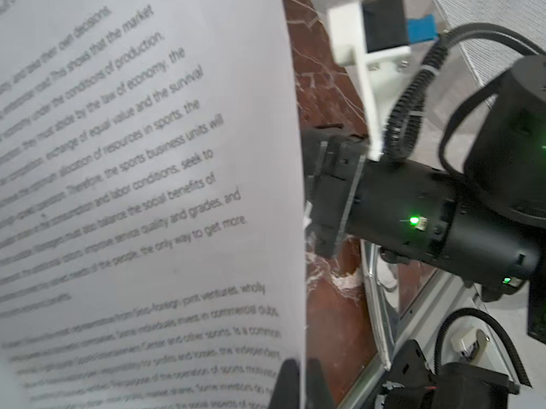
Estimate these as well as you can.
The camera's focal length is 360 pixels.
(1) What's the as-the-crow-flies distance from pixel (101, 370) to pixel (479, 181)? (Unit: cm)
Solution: 18.7 cm
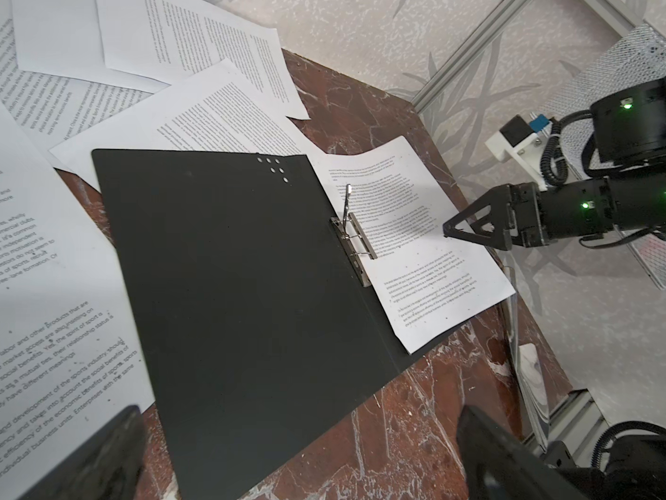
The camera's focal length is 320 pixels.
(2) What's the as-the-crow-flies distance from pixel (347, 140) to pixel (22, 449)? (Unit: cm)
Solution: 54.5 cm
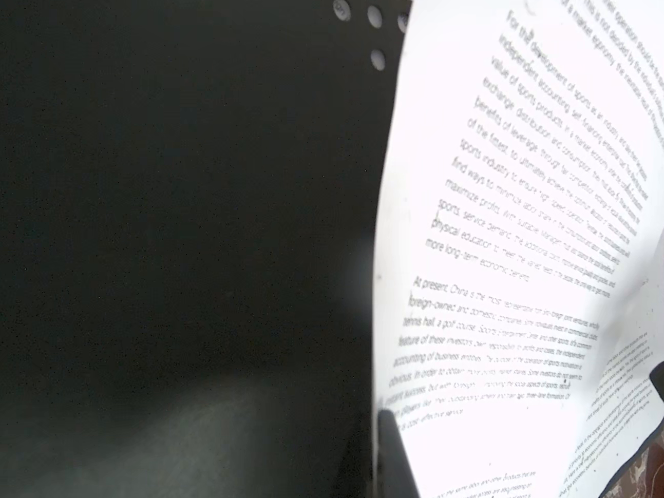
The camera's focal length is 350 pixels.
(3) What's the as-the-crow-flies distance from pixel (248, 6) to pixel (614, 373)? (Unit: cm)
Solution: 31.7 cm
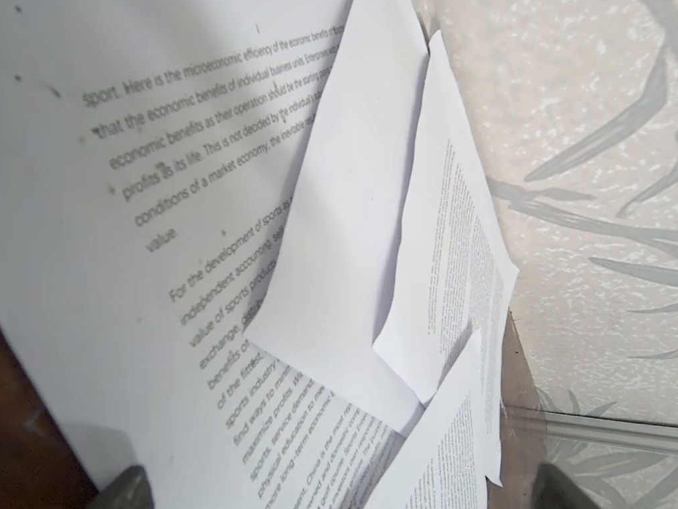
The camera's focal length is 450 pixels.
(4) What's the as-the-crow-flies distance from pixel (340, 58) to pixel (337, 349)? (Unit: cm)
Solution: 10.8 cm
